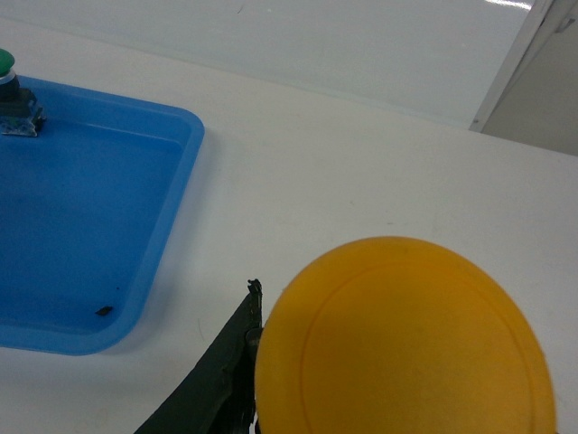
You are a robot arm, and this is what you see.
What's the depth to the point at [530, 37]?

0.451 metres.

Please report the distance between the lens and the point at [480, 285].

0.067 metres.

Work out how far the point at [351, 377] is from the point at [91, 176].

0.354 metres.

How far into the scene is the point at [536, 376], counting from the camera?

0.060 metres.

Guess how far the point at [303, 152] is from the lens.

0.422 metres.

